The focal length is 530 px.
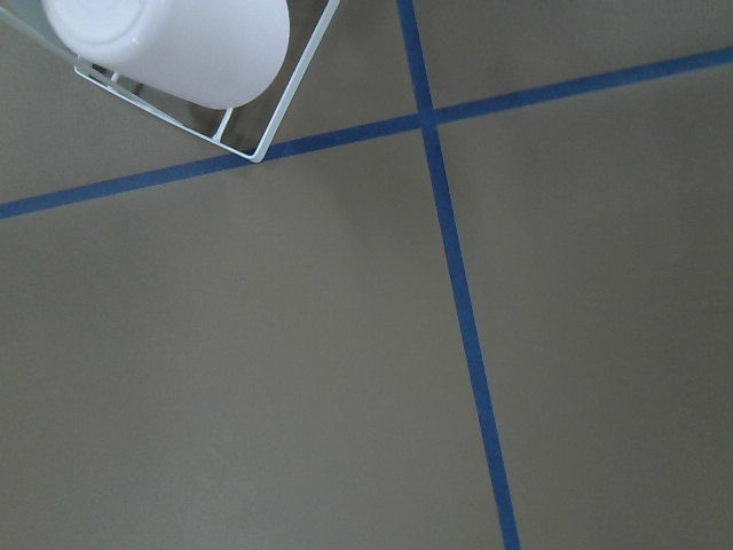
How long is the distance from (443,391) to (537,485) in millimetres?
84

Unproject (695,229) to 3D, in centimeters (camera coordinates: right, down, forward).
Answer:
(20.1, -3.0, 32.6)

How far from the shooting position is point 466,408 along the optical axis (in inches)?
13.40

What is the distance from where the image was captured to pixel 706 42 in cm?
32.2

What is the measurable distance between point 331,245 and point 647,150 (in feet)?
0.67

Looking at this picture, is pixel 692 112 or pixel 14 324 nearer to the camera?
pixel 692 112

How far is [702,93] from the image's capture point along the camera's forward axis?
32.3 centimetres

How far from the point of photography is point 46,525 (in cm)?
36.6

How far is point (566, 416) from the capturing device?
335mm

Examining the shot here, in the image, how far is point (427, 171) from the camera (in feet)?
1.11

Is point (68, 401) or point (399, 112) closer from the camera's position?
point (399, 112)

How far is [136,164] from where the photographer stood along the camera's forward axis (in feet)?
1.16

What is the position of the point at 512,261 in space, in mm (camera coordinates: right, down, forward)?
(91, -10, 335)

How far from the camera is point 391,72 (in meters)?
0.34

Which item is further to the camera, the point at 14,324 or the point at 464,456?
the point at 14,324

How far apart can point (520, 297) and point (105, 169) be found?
0.935 ft

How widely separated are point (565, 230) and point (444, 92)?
0.377 ft

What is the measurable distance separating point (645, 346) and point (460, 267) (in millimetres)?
123

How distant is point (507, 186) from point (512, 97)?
0.06 metres

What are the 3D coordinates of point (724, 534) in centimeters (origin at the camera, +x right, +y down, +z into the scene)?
(22.3, 16.0, 32.9)

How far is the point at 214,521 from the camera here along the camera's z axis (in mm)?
357
